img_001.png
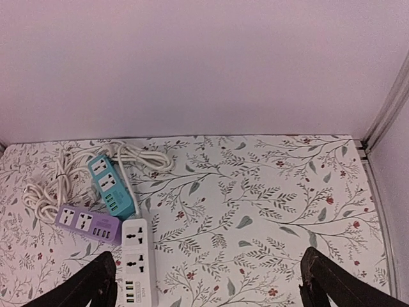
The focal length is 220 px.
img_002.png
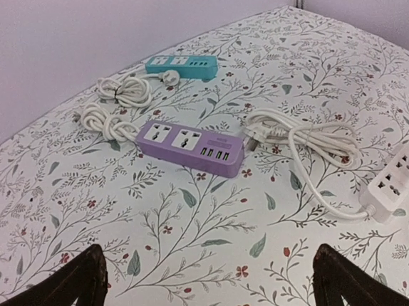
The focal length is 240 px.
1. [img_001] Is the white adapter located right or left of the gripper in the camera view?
Left
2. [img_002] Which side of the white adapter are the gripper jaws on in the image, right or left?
Left
